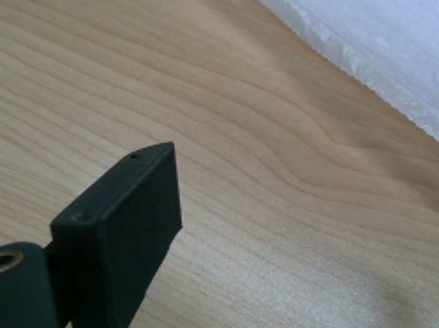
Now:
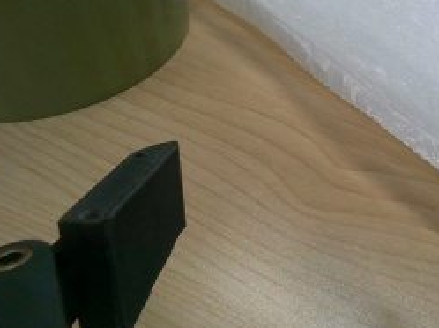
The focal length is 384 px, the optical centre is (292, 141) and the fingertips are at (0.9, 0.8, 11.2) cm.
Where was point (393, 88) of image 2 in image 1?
[395, 61]
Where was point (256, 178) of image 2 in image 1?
[249, 153]
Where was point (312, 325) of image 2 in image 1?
[307, 305]
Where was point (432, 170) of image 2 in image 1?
[436, 146]
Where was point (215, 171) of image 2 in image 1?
[206, 144]
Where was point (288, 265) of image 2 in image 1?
[281, 243]
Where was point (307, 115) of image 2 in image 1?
[303, 88]
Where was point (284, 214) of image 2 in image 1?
[278, 190]
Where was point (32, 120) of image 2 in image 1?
[8, 86]
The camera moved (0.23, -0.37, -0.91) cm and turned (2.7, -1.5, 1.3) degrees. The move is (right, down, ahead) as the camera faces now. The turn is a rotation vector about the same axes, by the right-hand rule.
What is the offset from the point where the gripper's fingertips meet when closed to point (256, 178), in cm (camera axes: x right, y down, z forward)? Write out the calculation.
Same point in image 1: (249, 153)
Lens distortion: small
With the camera's turn undone = (249, 153) rotated by (-2.7, 1.5, -1.3) degrees = (260, 172)
Parallax in y = 172 - 178 = -6 px, too small to triangulate
Depth ≈ 17.0 cm
Right of the camera = (x - centre x) × depth / focal length = (256 - 292) × 17.0 / 384 = -1.6 cm
Down from the camera = (y - centre y) × depth / focal length = (178 - 141) × 17.0 / 384 = 1.6 cm
From the fingertips = (right, down, depth) - fingertips = (-1.6, 1.6, 17.0) - (0.9, 0.8, 11.2) = (-2.5, 0.8, 5.8) cm
Between the fingers? no
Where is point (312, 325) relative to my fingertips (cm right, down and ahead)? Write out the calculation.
Same point in image 1: (307, 305)
Lens distortion: small, but there's too little parallax to triangulate reliably
Depth ≈ 13.0 cm
Right of the camera = (x - centre x) × depth / focal length = (312 - 292) × 13.0 / 384 = 0.7 cm
Down from the camera = (y - centre y) × depth / focal length = (325 - 141) × 13.0 / 384 = 6.2 cm
From the fingertips = (right, down, depth) - fingertips = (0.7, 6.2, 13.0) - (0.9, 0.8, 11.2) = (-0.2, 5.4, 1.8) cm
Between the fingers? no
